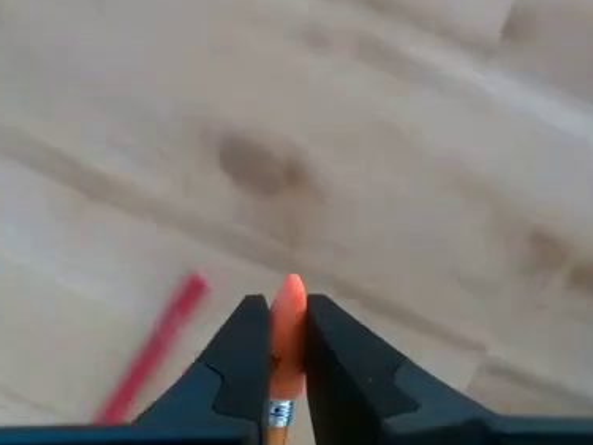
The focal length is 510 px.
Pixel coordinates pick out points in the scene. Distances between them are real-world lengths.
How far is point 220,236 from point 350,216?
0.045 meters

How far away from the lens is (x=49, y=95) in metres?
0.169

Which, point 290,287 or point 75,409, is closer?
point 290,287

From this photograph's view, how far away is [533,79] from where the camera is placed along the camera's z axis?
0.599 feet

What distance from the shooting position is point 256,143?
6.89 inches

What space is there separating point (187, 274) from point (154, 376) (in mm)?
38

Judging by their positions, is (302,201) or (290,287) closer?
(290,287)

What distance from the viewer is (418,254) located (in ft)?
0.593

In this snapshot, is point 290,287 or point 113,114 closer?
point 290,287

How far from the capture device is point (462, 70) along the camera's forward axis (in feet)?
0.592

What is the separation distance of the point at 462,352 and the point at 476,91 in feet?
0.293

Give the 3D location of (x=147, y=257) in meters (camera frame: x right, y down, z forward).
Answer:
(-0.052, 0.012, 0.173)

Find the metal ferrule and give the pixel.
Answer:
(277,414)

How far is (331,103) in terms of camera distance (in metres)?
0.177

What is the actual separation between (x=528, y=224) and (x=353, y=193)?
6.1cm

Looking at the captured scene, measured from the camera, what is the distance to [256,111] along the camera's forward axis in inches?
6.88

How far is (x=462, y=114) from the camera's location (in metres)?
0.181

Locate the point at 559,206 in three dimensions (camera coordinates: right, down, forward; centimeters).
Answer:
(8.9, -0.5, 18.4)
